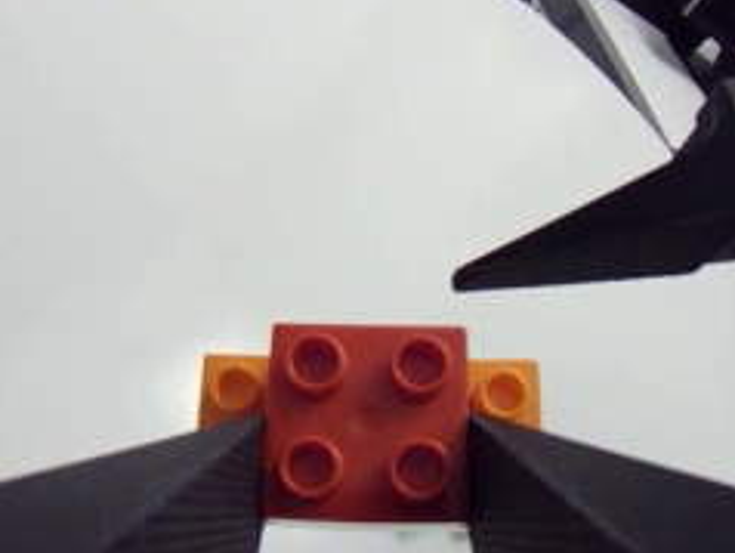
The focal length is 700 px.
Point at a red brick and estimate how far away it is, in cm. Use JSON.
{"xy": [365, 418], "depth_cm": 10.9}
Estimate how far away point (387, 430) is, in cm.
10.8
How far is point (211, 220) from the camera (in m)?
0.39
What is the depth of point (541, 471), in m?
0.07
